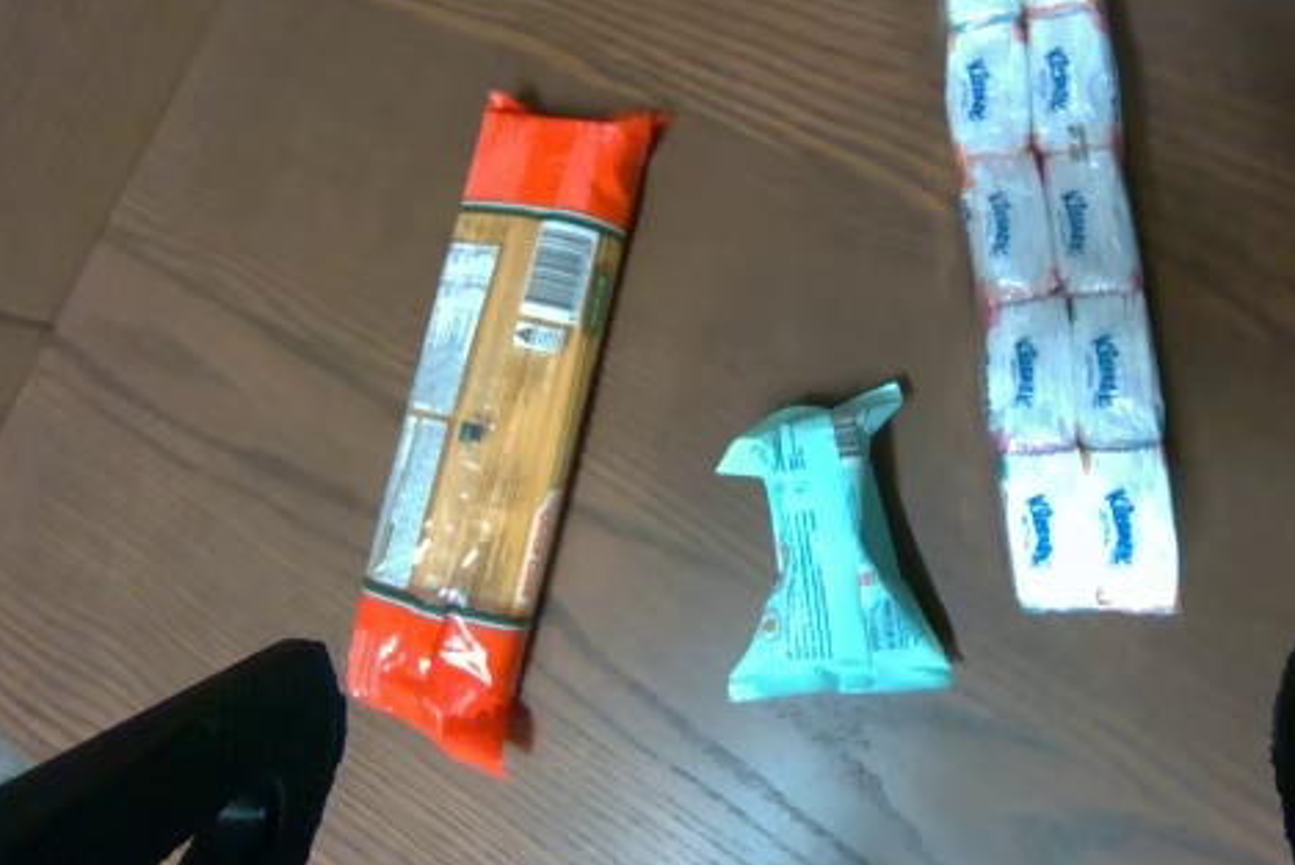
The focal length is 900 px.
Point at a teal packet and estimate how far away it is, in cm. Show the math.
Pixel: (846, 639)
Edges: (793, 406), (841, 692)
Size in pixels = sqrt((841 - 793)^2 + (692 - 406)^2) = 290 px
Physical size ≈ 11.3 cm
Depth = focal length * physical size / size in pixels = 900 * 11.3 / 290 = 35.1 cm
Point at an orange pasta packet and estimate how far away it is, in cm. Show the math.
Pixel: (534, 261)
Edges: (419, 728), (571, 120)
Size in pixels = sqrt((571 - 419)^2 + (728 - 120)^2) = 627 px
Physical size ≈ 27.7 cm
Depth = focal length * physical size / size in pixels = 900 * 27.7 / 627 = 39.8 cm
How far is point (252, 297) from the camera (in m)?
0.485
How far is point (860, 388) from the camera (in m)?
0.392
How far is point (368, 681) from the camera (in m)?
0.386
